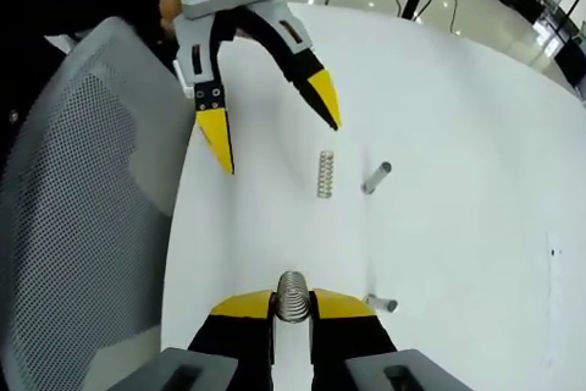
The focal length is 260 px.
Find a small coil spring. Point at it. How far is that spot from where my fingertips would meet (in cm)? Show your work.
Where the fingertips would meet: pixel (290, 296), depth ≈ 12.5 cm
Small coil spring: pixel (326, 158), depth ≈ 29.5 cm
Forward = object depth - fingertip depth = 29.5 - 12.5 = 17.0 cm
Right of the fingertips ≈ 4.6 cm
Down from the fingertips ≈ -8.5 cm
Straight-line distance = sqrt(forward^2 + right^2 + down^2) = sqrt(17.0^2 + 4.6^2 + (-8.5)^2) = 19.6 cm
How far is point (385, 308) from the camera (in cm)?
18.7
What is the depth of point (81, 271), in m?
0.182
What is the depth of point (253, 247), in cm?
25.9
